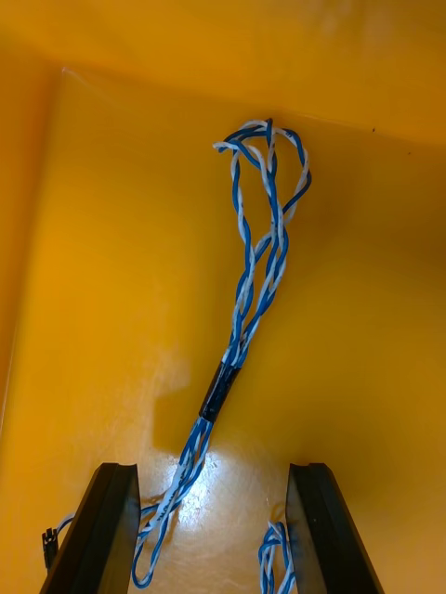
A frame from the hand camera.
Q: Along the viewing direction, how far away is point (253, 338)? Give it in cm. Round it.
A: 10 cm
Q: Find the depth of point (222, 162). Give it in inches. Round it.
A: 4 in
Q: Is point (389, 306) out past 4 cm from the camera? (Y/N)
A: Y
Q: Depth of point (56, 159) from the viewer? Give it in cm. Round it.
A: 11 cm
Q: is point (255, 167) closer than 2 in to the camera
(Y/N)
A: N
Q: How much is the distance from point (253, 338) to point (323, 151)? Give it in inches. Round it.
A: 2 in
